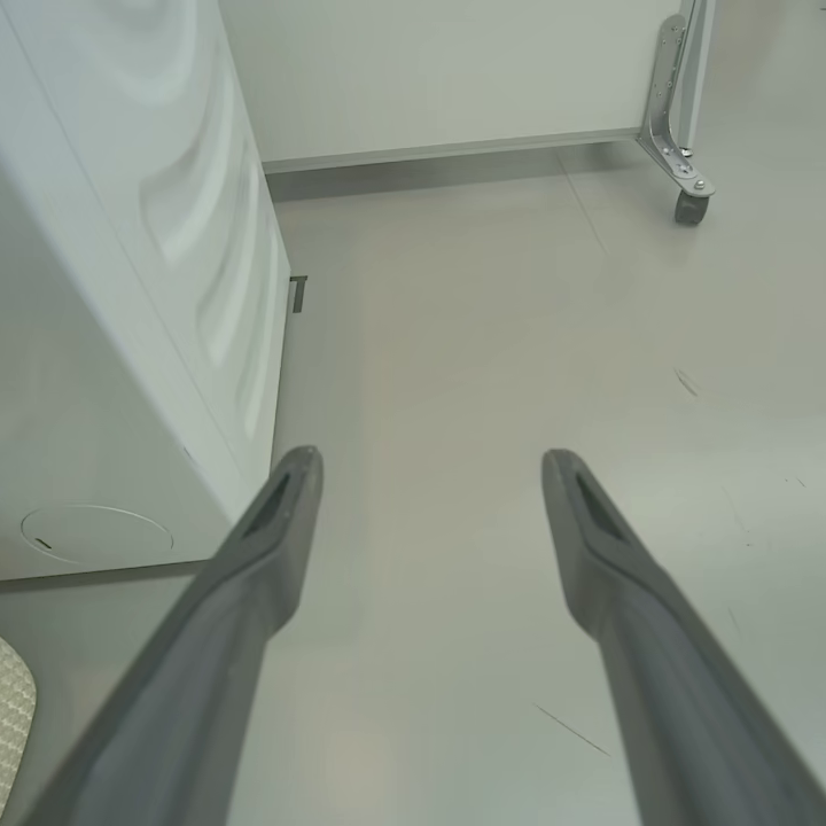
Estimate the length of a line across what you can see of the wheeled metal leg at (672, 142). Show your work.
Actual size ≈ 25.2 cm
Edge pixels: (658, 46), (684, 223)
Apparent size = sqrt((684 - 658)^2 + (223 - 46)^2) = 179 px
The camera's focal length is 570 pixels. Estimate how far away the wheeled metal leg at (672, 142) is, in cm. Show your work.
Depth = focal length * actual size / apparent size = 570 * 25.2 / 179 = 80.2 cm
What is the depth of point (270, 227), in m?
0.650
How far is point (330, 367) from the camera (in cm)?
65.8
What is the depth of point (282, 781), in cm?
39.1
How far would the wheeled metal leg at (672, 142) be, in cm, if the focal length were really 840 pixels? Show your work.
Depth = focal length * actual size / apparent size = 840 * 25.2 / 179 = 118.3 cm
